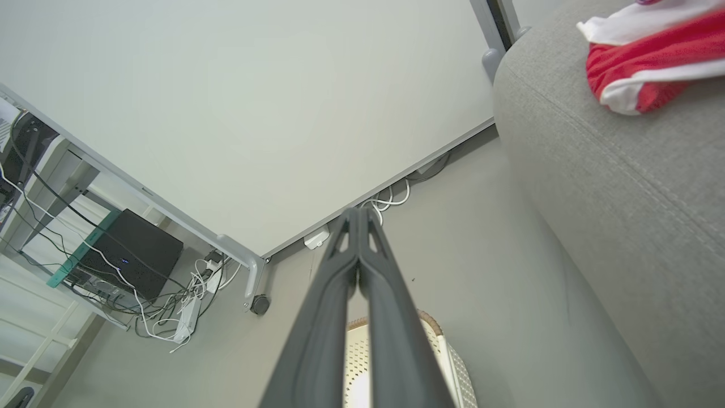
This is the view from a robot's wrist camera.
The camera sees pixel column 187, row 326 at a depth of 114.6 centimetres.
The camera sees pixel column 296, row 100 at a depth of 65.7 centimetres.
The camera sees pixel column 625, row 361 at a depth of 34.5 centimetres.
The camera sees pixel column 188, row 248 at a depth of 206.8 centimetres.
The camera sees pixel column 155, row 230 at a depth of 202.3 centimetres.
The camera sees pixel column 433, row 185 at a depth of 80.5 centimetres.
